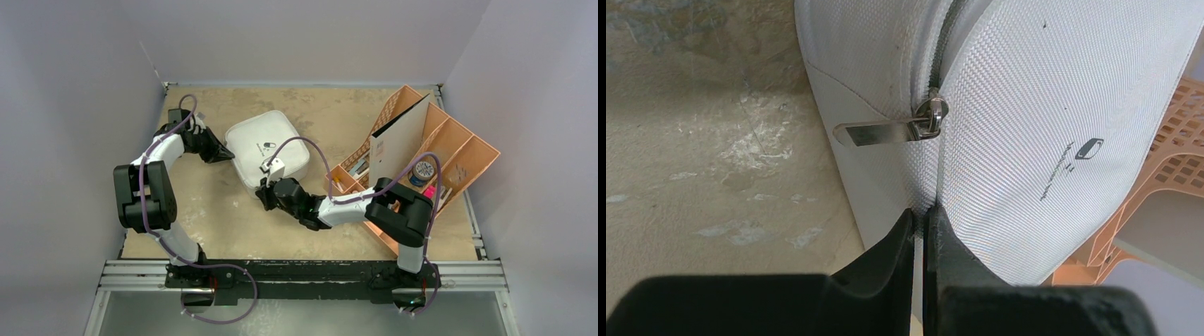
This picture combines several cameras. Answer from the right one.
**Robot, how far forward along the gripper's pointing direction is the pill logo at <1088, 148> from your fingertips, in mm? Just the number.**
54

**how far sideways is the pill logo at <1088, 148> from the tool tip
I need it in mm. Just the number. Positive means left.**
-90

